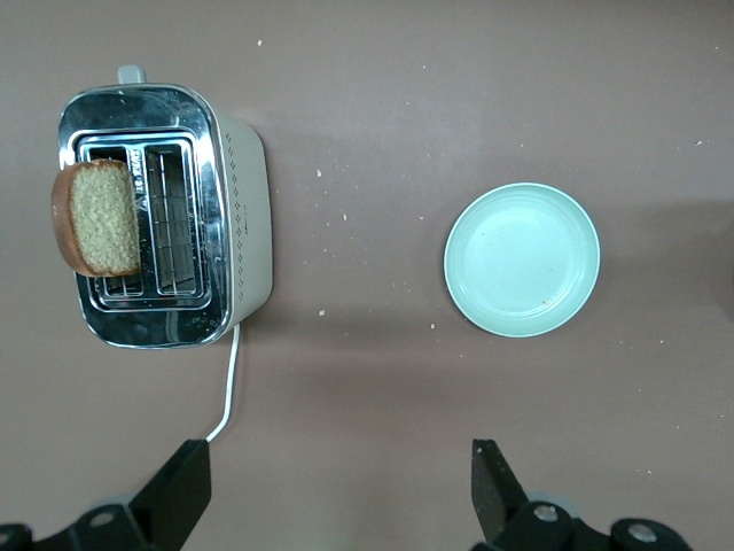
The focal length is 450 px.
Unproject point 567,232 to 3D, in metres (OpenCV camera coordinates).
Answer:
(0.253, -0.062, 0.571)

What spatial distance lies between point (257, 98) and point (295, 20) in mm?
106

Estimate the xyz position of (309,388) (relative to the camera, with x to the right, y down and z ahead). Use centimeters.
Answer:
(-8.6, 15.1, 62.0)

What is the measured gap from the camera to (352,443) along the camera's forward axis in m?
0.631

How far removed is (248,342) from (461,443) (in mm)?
331

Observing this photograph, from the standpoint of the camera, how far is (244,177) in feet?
1.551

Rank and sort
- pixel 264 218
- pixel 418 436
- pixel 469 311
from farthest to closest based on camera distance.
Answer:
1. pixel 418 436
2. pixel 469 311
3. pixel 264 218

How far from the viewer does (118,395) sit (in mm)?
630

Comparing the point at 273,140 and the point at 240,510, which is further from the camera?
the point at 240,510

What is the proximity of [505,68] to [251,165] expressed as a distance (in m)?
0.334

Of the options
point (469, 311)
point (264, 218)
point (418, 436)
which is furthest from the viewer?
point (418, 436)

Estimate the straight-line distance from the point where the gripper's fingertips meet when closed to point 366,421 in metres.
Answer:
0.481

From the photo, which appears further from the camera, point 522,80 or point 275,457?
point 275,457

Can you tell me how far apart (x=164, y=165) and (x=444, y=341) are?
0.398 metres

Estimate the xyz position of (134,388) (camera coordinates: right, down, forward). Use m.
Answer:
(-0.336, 0.154, 0.628)

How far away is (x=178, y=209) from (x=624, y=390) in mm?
612

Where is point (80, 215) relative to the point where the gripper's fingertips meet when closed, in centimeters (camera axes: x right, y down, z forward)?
(-23.4, -11.7, 20.6)

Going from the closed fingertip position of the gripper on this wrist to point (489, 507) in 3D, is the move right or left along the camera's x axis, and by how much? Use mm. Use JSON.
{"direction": "right", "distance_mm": 45}

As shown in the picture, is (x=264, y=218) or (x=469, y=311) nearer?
(x=264, y=218)

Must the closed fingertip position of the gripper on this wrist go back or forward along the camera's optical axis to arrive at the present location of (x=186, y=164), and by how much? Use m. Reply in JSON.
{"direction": "forward", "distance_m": 0.236}

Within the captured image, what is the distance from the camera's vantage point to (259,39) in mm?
554

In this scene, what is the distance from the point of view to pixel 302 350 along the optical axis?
24.10 inches

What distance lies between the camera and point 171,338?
0.425 meters

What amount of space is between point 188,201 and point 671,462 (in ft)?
2.328

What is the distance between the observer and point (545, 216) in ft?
1.867

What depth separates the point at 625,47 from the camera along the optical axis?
1.781 feet

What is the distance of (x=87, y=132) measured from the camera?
0.396 m
